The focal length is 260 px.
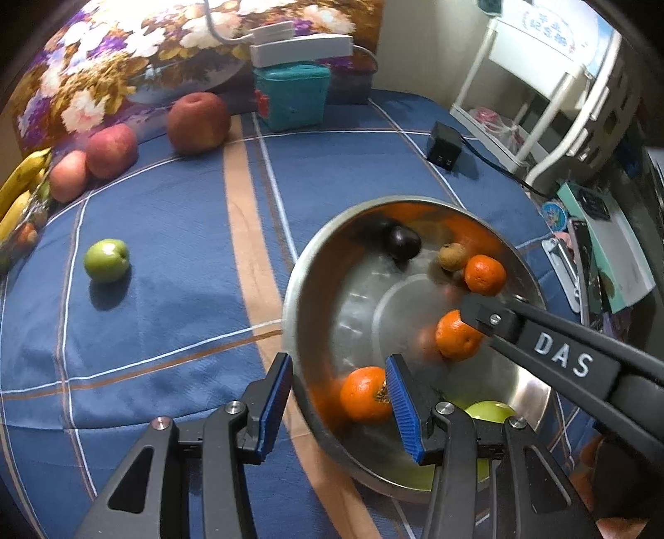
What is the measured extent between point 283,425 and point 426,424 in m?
0.103

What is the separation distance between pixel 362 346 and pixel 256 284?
0.284 feet

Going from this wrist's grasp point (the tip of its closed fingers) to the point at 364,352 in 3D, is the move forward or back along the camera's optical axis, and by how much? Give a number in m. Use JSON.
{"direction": "forward", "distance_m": 0.040}

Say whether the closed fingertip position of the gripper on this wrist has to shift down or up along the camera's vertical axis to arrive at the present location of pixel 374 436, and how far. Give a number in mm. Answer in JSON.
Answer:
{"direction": "down", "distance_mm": 58}

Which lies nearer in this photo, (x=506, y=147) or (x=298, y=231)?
(x=298, y=231)

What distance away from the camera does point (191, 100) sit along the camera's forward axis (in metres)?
0.180

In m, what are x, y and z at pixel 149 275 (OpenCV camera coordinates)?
(-0.149, -0.014, 0.164)

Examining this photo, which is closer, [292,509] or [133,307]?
[292,509]

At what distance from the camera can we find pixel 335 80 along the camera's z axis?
0.278m

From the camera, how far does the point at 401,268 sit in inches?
7.99

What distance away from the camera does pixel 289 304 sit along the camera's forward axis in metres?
0.142

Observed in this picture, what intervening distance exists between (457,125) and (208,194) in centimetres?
44.3

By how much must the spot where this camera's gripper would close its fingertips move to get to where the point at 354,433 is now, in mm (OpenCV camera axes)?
(11, 50, 5)

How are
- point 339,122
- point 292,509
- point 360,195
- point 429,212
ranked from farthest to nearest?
1. point 339,122
2. point 360,195
3. point 429,212
4. point 292,509

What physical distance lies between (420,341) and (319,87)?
0.945ft

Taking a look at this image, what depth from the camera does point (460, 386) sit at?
0.170m

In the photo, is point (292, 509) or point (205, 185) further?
point (205, 185)

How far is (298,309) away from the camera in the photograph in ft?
0.470

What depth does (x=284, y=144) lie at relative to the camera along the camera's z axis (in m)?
0.246

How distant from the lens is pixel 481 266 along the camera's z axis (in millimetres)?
181

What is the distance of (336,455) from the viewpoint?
11.2cm

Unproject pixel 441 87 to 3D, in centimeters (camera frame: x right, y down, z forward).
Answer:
(23.3, -45.3, 39.0)

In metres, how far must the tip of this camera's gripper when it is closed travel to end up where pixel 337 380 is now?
0.035

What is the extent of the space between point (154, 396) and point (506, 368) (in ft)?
0.911

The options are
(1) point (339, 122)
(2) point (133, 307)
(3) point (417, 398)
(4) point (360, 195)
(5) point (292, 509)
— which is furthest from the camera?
(1) point (339, 122)

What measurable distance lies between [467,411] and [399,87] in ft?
1.801

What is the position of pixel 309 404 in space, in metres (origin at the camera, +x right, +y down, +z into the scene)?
(-0.014, 0.058, 0.122)
